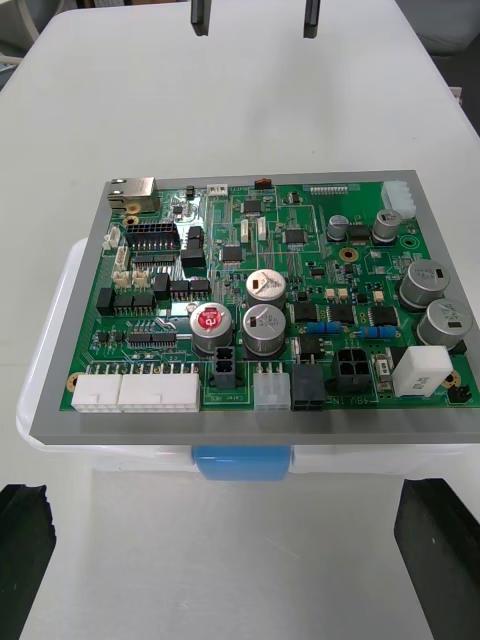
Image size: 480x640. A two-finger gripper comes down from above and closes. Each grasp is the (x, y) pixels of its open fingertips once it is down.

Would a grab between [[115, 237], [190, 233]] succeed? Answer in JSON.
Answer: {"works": true}

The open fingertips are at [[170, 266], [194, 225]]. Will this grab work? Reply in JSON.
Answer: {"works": false, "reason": "slips"}

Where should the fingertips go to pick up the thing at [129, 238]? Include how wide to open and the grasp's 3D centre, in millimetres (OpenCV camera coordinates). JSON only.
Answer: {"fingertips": [[107, 238], [198, 237]], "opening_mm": 51, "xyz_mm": [-45, -43, 212]}

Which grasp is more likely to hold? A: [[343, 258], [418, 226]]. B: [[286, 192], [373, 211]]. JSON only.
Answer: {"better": "A", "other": "misses"}

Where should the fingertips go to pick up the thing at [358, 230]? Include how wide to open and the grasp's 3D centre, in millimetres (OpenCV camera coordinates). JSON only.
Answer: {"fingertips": [[328, 212], [397, 256]], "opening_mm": 45, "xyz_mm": [65, -44, 205]}

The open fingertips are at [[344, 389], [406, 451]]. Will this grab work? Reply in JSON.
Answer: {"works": false, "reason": "misses"}

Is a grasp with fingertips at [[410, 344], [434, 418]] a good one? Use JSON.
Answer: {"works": true}

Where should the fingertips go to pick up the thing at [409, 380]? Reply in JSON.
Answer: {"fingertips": [[389, 412], [417, 341]]}

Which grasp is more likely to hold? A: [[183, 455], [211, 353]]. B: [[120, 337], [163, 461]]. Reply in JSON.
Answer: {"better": "B", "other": "blocked"}

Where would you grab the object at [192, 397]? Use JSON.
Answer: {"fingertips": [[132, 440], [148, 346]]}

